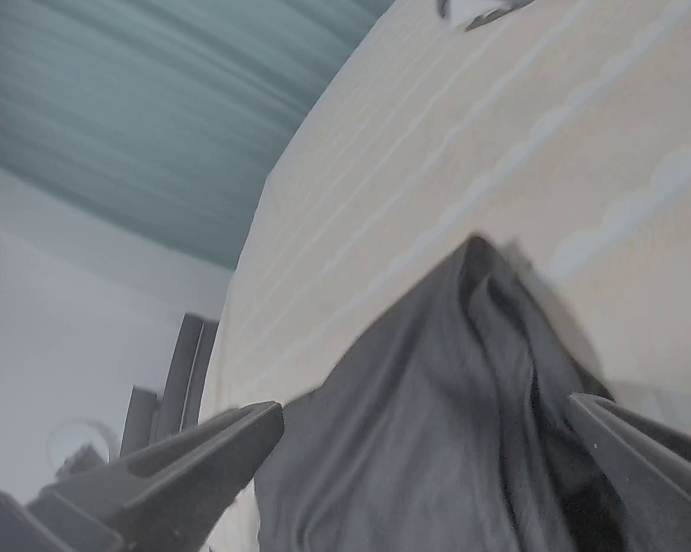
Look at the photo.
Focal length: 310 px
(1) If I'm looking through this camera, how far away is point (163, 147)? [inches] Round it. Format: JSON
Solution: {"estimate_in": 67}
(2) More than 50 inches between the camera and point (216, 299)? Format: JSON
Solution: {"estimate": true}
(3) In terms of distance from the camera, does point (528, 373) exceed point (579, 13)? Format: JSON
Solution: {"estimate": false}
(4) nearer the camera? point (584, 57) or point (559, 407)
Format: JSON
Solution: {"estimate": "point (559, 407)"}
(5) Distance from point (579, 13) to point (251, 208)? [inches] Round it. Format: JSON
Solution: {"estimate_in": 84}
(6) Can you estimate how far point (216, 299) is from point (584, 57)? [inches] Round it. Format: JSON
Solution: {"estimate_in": 105}
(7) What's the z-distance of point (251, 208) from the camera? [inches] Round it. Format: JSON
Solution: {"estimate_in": 82}
